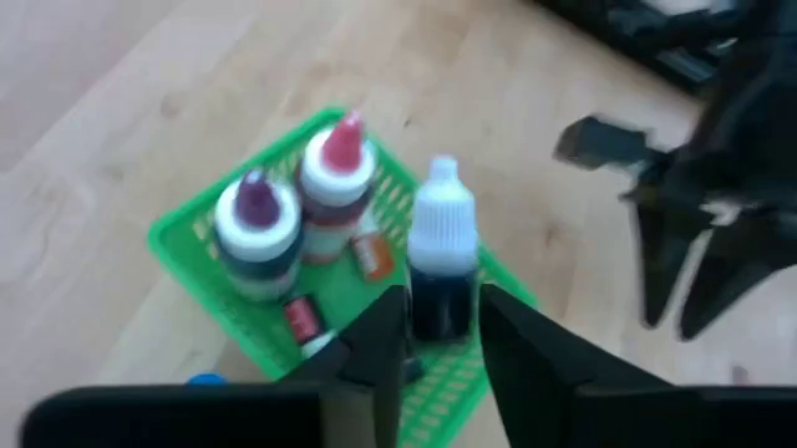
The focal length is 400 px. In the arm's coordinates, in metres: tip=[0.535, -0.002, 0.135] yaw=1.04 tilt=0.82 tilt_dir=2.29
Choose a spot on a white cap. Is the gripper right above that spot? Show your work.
White cap: pixel (438, 254)
Going straight down, the gripper lands at: (439, 298)
Gap right in the image ≈ -0.006 m
Gap up in the image ≈ 0.007 m
Image right, in the arm's axes = (cos(yaw), sin(yaw)) = (cos(1.04), sin(1.04)) = (0.506, 0.862)
Image up, in the arm's axes = (-sin(yaw), cos(yaw)) = (-0.862, 0.506)
Move = gap right × image right + gap up × image up = -0.006 × (0.506, 0.862) + 0.007 × (-0.862, 0.506) = (-0.009, -0.002) m
New position = tip + move = (0.535, -0.002) + (-0.009, -0.002) = (0.526, -0.004) m
Distance to move = √((-0.009)² + (-0.002)²) = 0.009 m
Lined up (within 0.02 m)? 0.009 < 0.02, so yes
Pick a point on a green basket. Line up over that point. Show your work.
Green basket: pixel (204, 254)
Going straight down, the gripper lands at: (439, 298)
Gap right in the image ≈ -0.074 m
Gap up in the image ≈ 0.034 m
Image right, in the arm's axes = (cos(yaw), sin(yaw)) = (cos(1.04), sin(1.04)) = (0.506, 0.862)
Image up, in the arm's axes = (-sin(yaw), cos(yaw)) = (-0.862, 0.506)
Move = gap right × image right + gap up × image up = -0.074 × (0.506, 0.862) + 0.034 × (-0.862, 0.506) = (-0.067, -0.047) m
New position = tip + move = (0.535, -0.002) + (-0.067, -0.047) = (0.468, -0.049) m
Distance to move = √((-0.067)² + (-0.047)²) = 0.082 m
Lined up before the move (within 0.02 m)? 0.082 ≥ 0.02, so no
